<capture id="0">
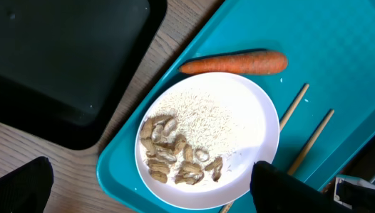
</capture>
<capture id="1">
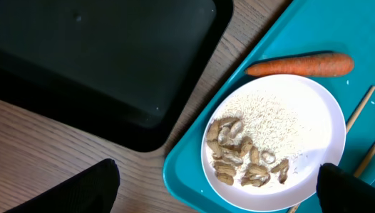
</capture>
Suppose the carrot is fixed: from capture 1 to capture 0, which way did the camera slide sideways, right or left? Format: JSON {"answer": "right"}
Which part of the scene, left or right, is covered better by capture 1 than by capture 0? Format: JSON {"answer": "left"}
